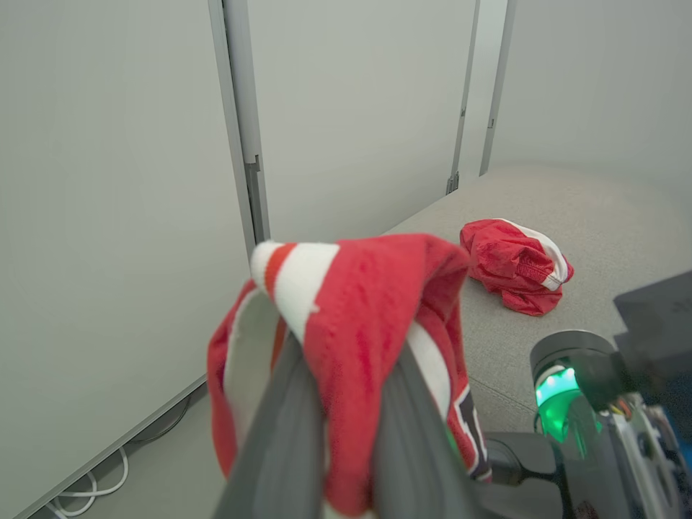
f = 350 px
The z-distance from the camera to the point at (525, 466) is 0.125 m.
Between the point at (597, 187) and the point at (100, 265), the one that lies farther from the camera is the point at (597, 187).
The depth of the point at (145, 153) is 0.531 m.
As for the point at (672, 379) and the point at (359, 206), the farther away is the point at (359, 206).
